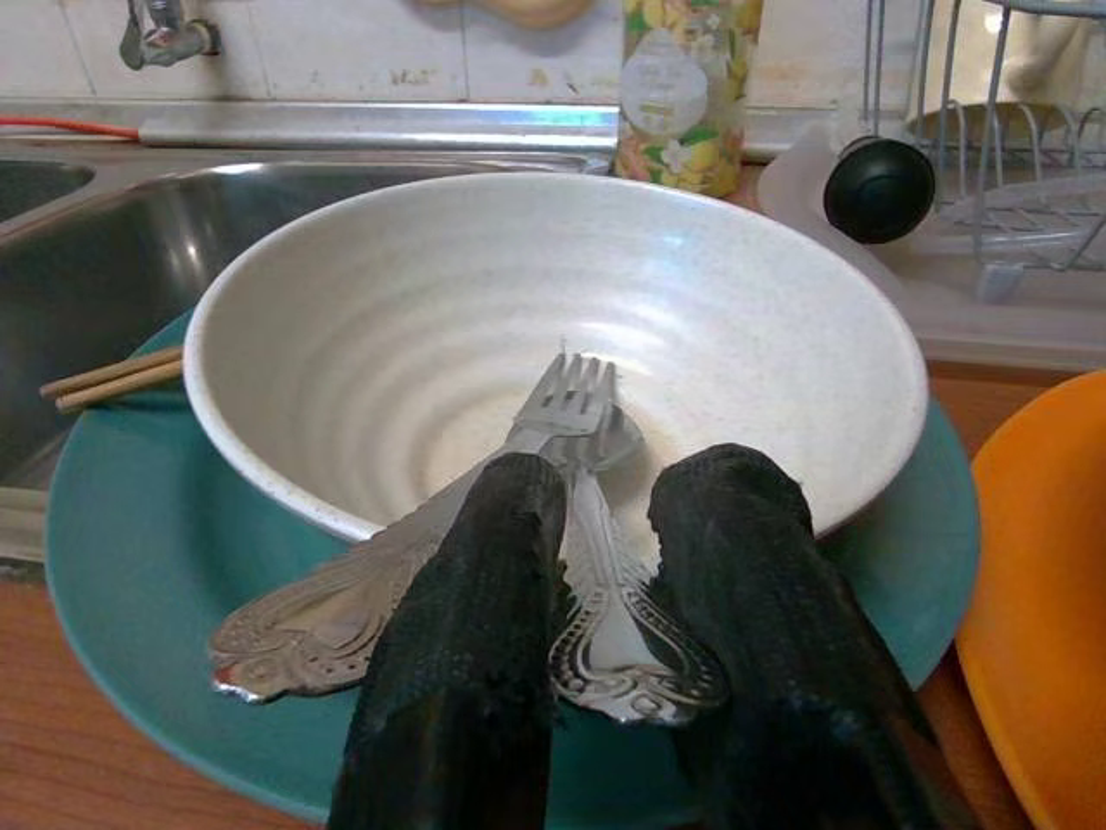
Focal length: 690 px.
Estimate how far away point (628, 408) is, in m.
0.213
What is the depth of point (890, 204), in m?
0.306
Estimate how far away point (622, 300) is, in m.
0.227
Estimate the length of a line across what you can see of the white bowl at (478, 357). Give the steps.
Real size ≈ 15.4 cm
Endpoints: (187, 336), (927, 391)
Size in the image = sqrt((927 - 187)^2 + (391 - 336)^2) = 742 px
